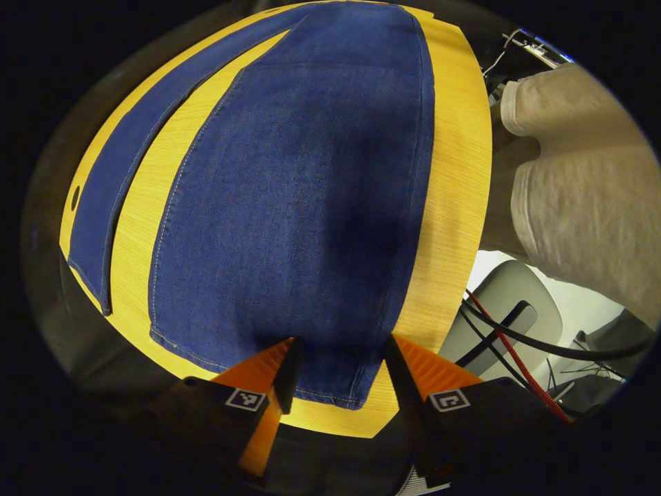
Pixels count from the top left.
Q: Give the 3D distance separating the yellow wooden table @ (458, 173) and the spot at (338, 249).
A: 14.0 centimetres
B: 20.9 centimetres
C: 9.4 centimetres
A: C
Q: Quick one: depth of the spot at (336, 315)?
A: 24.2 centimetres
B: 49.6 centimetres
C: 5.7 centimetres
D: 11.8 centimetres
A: D
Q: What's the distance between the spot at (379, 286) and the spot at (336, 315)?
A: 3.0 centimetres
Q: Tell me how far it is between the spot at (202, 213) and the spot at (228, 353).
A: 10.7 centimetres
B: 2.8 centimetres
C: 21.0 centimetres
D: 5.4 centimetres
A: A
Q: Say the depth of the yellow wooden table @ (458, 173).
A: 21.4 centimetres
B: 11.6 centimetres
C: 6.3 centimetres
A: B
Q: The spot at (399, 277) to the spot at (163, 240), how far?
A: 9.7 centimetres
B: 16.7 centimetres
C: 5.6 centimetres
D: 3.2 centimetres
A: B
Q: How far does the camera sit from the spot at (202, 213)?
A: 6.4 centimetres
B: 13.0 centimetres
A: B
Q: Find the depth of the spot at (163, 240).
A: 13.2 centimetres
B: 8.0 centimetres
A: A
